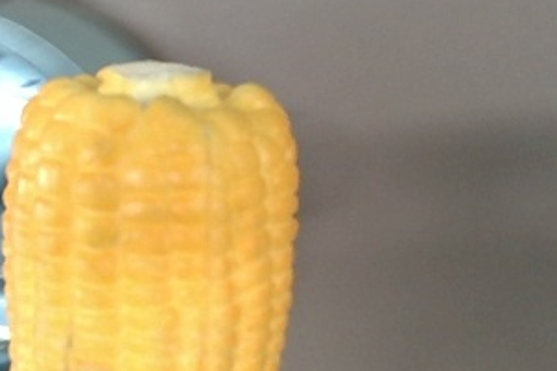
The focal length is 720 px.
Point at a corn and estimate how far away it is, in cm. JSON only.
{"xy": [152, 196], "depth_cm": 10.7}
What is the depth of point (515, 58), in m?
0.422
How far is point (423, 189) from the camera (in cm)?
44.8
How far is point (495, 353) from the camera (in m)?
0.465
